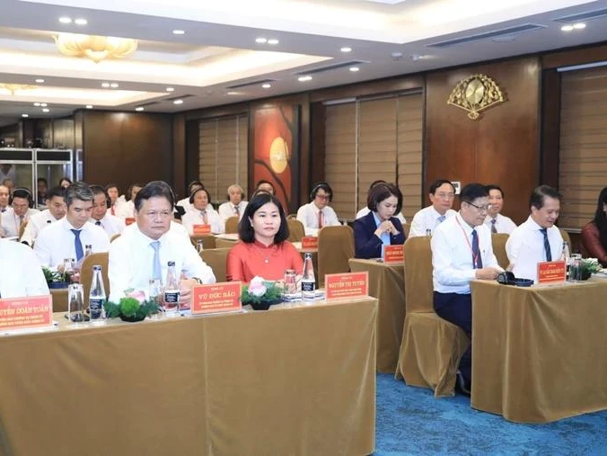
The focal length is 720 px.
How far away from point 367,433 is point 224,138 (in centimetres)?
1028

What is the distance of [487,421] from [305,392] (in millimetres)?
1374

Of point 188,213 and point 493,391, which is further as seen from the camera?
point 188,213

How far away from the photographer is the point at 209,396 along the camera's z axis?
2.95 m

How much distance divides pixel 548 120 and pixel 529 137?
26cm

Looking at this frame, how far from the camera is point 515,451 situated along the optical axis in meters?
3.60

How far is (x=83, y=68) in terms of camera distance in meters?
9.59

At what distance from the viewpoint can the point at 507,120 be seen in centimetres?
783

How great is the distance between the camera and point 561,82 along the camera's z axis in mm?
7683

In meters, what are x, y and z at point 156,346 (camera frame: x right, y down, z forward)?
(-0.58, 0.47, 2.82)

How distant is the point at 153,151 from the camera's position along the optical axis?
46.0 ft

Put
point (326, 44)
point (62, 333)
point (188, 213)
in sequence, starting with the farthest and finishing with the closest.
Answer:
1. point (188, 213)
2. point (326, 44)
3. point (62, 333)

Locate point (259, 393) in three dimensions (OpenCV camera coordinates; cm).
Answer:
(-19, 70, 307)

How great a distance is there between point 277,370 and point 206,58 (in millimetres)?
7023

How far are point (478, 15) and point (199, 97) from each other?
6.14m

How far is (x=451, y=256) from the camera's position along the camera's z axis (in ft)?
14.9

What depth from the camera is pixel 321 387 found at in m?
3.25

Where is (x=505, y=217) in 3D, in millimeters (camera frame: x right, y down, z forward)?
(2053, -110, 7415)

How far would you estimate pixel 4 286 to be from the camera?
321cm

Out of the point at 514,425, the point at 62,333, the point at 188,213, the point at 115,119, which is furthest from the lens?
the point at 115,119

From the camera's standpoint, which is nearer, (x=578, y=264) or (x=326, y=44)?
(x=578, y=264)

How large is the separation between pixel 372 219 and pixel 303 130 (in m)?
5.46

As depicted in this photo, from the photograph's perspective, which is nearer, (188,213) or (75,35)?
(75,35)
